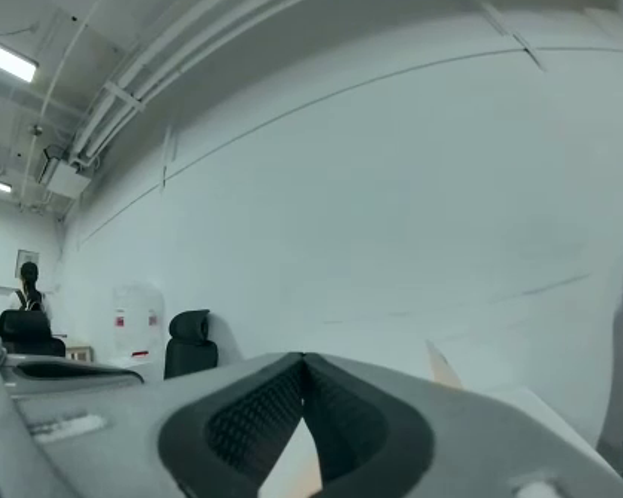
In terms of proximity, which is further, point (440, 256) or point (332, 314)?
point (332, 314)

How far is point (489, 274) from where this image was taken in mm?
665

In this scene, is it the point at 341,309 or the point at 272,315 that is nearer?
the point at 341,309

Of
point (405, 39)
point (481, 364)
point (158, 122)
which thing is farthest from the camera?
point (158, 122)

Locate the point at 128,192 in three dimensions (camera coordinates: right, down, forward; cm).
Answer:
(-184.3, -55.2, 181.8)

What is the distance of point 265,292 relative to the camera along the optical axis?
1001 mm

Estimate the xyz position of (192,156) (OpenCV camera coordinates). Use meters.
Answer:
(-0.879, -0.678, 1.448)

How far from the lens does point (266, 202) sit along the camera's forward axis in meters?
1.091

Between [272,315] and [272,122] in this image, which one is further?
[272,122]

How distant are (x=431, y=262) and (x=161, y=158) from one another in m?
2.101

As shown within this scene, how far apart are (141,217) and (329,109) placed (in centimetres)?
168.7

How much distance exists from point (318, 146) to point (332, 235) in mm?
465

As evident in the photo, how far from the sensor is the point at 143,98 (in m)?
1.320

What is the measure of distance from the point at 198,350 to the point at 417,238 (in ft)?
3.476

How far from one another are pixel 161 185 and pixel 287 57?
4.559 feet

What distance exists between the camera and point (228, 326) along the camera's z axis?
1049 millimetres

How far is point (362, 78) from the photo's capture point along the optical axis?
1016 millimetres

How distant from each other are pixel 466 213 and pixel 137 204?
2.355 meters

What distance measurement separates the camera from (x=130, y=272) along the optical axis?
1527 mm

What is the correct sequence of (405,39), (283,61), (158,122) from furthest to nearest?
(158,122) > (283,61) > (405,39)

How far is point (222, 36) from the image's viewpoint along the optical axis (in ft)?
3.373

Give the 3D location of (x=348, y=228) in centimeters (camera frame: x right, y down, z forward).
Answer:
(15.3, -8.5, 90.5)

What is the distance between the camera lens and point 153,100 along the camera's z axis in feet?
6.839
